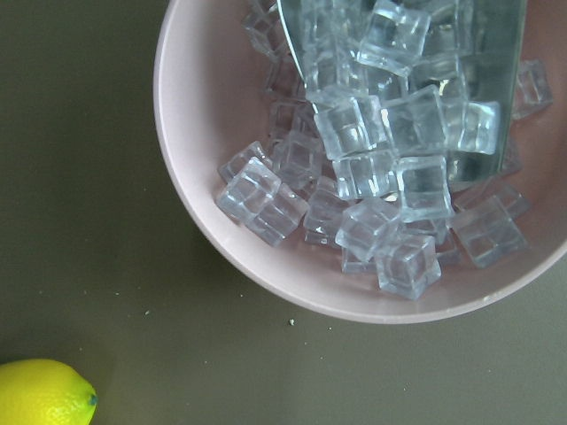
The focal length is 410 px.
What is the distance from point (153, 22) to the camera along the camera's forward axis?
0.281m

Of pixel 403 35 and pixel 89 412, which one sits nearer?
pixel 403 35

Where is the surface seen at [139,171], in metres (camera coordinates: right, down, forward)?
(-0.101, -0.028, 0.284)

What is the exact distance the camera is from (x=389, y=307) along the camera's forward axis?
186 mm

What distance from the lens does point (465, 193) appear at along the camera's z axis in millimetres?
206

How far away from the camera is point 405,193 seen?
18.7 cm

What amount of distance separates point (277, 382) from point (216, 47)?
0.217 m

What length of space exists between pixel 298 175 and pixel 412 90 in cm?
7.1

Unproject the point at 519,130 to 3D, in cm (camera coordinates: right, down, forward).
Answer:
(12.7, -4.4, 22.2)

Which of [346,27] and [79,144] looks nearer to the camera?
[346,27]

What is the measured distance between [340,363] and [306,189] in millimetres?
128

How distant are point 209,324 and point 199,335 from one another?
0.034 ft

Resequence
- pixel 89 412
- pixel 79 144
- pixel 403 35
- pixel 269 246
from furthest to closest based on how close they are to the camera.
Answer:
pixel 79 144, pixel 89 412, pixel 269 246, pixel 403 35

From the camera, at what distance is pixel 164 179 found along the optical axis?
11.16 inches

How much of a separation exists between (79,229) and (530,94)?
0.957 ft

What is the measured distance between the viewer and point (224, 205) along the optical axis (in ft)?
0.673

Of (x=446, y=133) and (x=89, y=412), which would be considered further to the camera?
(x=89, y=412)

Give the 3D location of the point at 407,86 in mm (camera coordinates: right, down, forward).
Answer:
(57, -58, 191)

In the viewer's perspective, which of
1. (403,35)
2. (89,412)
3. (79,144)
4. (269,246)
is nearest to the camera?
(403,35)

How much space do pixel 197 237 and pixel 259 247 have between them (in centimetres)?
8.7

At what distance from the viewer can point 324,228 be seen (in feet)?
0.748

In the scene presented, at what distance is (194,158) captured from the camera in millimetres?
203

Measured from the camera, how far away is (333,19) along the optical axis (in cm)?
18.9
